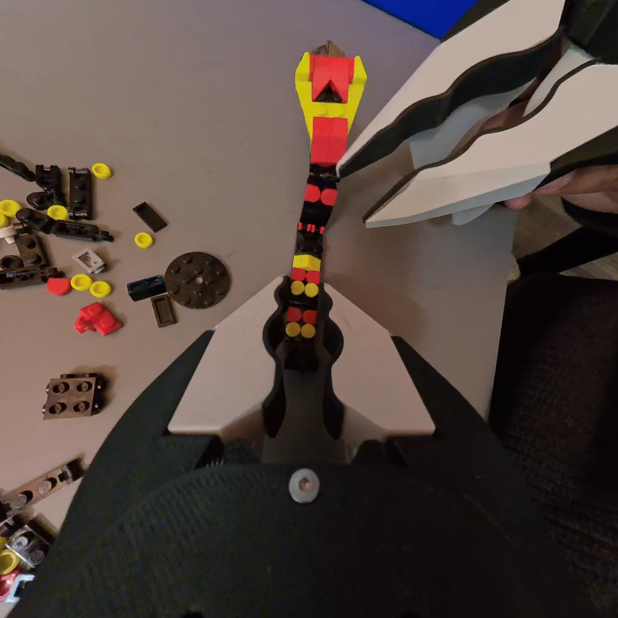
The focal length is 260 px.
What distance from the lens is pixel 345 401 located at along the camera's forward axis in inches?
2.78

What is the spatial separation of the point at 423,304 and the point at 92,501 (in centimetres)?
18.5

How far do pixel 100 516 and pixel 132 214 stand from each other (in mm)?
139

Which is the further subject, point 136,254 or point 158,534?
point 136,254

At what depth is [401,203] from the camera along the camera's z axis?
10.7cm

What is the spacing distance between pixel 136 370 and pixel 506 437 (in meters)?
0.212

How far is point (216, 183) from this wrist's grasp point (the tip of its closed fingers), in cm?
8.4

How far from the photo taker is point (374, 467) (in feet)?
0.175

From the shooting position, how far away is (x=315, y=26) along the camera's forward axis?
212 millimetres

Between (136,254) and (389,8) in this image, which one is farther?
(389,8)

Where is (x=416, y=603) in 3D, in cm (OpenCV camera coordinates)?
(1.6, 4.3, 3.8)

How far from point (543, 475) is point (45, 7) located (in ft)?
1.259

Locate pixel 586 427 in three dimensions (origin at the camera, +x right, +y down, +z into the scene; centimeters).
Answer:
(15.0, 6.4, 14.0)

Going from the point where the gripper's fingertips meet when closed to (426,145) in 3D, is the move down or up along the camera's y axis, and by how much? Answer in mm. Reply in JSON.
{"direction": "up", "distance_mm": 73}

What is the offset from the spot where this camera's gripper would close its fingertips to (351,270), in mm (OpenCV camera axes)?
(28, -11, 19)

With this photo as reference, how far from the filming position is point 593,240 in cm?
30.9

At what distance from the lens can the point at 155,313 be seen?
130mm

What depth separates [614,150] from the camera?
8.6 centimetres

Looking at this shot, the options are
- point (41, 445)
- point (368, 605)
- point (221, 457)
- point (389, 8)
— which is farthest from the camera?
point (389, 8)

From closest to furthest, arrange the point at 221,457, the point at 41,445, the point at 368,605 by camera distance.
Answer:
the point at 368,605, the point at 221,457, the point at 41,445

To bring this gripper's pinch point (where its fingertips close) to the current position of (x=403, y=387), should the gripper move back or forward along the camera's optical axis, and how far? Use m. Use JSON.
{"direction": "back", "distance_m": 0.078}

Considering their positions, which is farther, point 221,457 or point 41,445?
point 41,445

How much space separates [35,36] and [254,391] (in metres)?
0.235

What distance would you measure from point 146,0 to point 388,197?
0.719ft

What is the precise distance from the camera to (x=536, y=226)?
53.79 inches

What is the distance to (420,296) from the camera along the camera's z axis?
0.184 m

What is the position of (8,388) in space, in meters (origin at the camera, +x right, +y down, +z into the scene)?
(-0.127, 0.033, 0.110)
